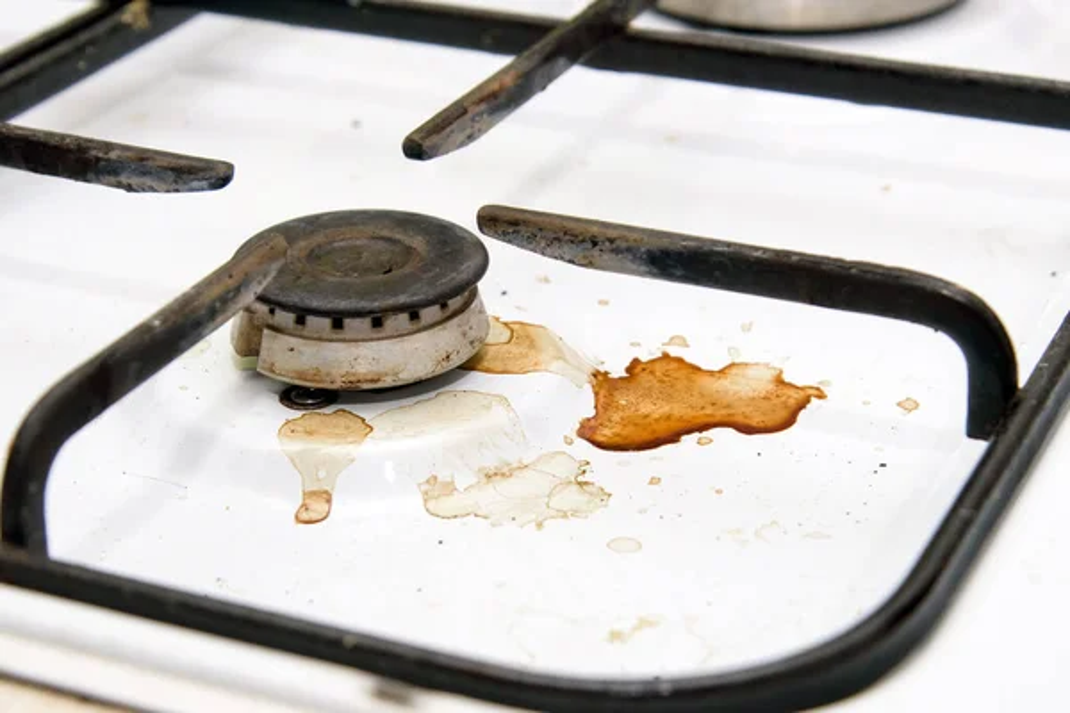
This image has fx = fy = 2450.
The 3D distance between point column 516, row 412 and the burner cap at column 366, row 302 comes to 55 millimeters.
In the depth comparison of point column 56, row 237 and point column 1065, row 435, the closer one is point column 1065, row 435.
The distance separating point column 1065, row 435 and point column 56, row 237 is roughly 339 millimeters.
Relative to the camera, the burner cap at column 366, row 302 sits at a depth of 694 millimeters.
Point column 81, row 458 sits 693 millimeters from the camera.
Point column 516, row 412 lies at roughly 710 millimeters from the camera.
